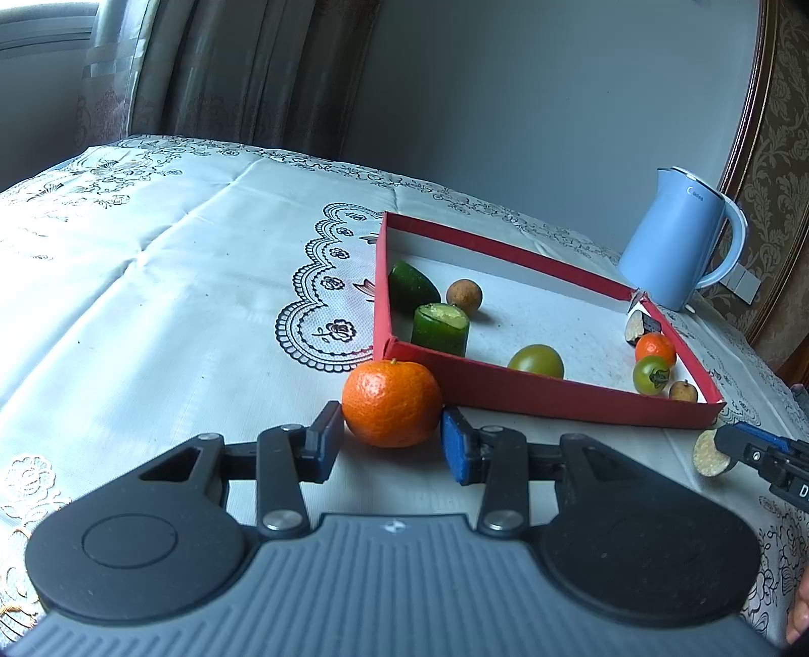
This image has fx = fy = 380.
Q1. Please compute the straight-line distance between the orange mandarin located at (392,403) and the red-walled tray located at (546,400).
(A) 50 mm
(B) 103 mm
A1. B

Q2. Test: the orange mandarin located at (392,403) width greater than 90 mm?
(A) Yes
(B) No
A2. B

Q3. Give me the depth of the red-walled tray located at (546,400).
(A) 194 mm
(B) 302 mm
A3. A

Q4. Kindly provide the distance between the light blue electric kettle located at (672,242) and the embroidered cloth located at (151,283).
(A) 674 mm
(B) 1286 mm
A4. A

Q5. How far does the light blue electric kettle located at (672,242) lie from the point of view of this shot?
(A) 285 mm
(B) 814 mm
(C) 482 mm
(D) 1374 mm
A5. C

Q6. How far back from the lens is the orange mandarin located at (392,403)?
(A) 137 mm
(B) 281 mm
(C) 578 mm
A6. A

